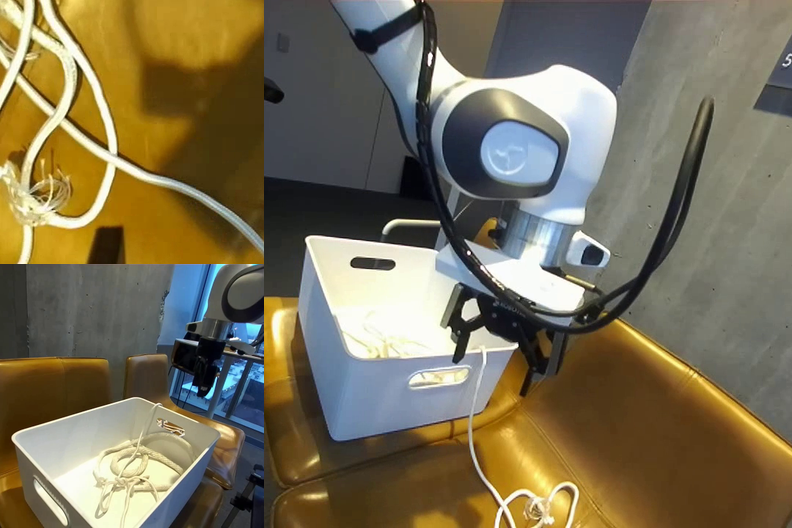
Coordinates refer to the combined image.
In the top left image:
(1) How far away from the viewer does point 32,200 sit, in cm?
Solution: 40.6 cm.
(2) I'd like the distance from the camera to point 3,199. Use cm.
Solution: 41.1 cm.
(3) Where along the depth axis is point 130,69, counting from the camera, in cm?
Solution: 38.0 cm.
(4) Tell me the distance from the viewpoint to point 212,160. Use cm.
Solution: 38.0 cm.
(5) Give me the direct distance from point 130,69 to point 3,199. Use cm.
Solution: 12.4 cm.
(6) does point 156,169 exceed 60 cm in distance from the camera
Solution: No.
